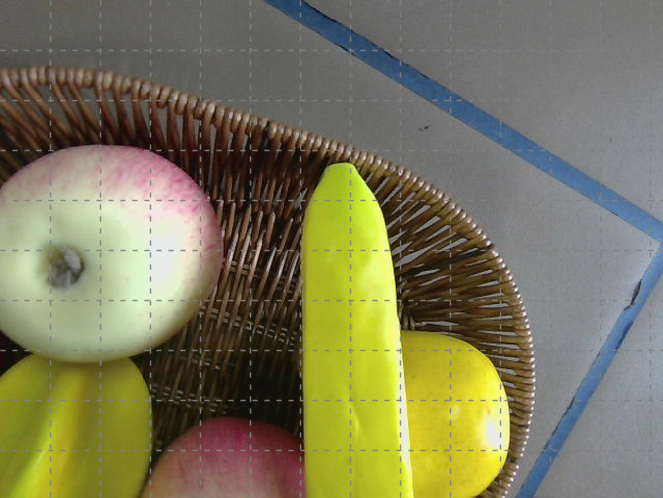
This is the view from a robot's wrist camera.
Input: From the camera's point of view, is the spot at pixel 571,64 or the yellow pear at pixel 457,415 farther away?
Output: spot at pixel 571,64
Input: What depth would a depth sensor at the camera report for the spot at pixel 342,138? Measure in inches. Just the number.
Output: 9.3
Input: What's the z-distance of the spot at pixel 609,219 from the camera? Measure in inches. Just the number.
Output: 10.4
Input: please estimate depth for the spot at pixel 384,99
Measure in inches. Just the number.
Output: 9.3
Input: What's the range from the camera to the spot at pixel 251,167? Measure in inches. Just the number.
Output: 8.1
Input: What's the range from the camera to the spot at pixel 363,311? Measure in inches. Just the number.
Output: 6.1
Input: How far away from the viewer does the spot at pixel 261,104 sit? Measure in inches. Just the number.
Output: 8.9
